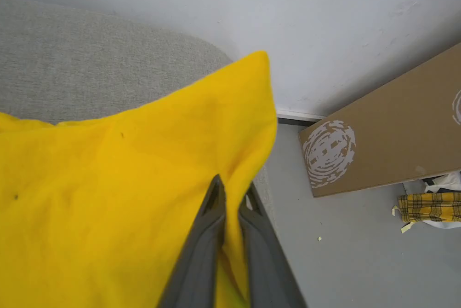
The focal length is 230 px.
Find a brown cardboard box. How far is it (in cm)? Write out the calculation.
Location: (438, 123)
Edges: (405, 73), (458, 170)
Apparent span = √((458 − 405)² + (170 − 73)²) = 111 px
True span ≈ 24.1 cm
Depth = focal length × true span / apparent span = 230 × 24.1 / 111 = 49.9 cm
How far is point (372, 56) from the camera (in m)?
0.530
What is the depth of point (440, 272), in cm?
94.2
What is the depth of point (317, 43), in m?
0.472
